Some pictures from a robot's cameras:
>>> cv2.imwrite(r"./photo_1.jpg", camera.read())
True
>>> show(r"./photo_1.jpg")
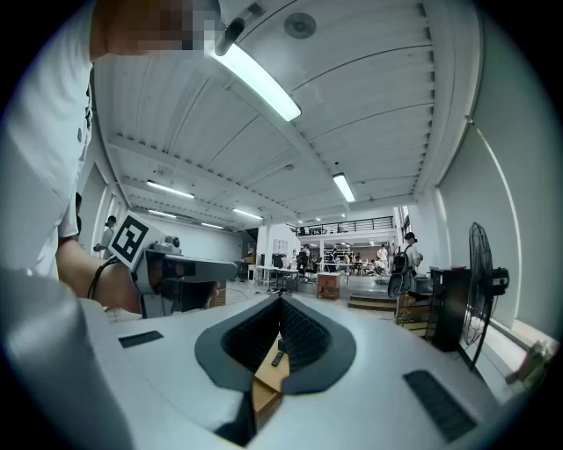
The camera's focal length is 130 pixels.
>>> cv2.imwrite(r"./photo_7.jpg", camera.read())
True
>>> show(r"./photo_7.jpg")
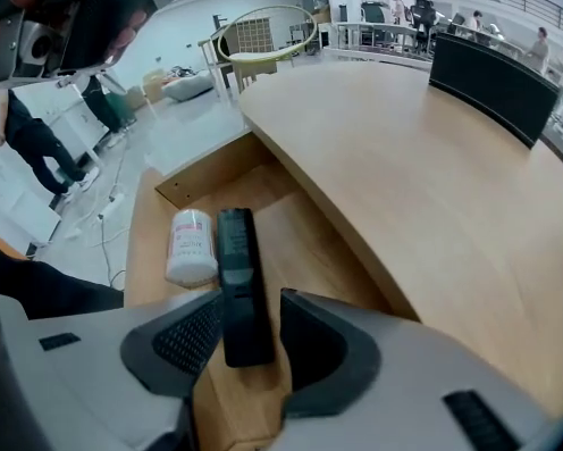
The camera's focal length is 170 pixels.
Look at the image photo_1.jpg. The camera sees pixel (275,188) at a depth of 327 centimeters.
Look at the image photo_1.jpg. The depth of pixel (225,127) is 152 centimeters.
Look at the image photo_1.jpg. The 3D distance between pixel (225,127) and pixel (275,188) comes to 191 centimeters.
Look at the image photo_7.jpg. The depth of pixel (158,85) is 225 centimeters.
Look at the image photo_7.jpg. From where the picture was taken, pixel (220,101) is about 154 centimeters away.
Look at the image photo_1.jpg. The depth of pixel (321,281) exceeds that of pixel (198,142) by 209 centimeters.
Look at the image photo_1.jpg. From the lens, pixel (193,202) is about 388 centimeters away.
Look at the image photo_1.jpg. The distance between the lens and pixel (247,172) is 261 centimeters.
